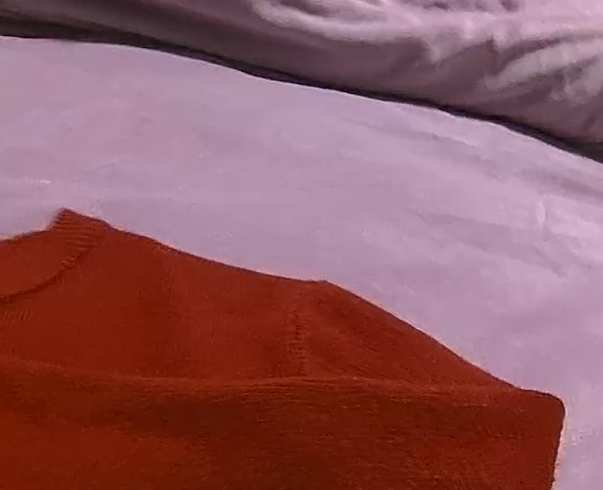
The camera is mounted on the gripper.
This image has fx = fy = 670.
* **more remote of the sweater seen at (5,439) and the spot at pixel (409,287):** spot at pixel (409,287)
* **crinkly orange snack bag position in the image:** No crinkly orange snack bag in view.
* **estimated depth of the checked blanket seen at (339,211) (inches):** Not visible.
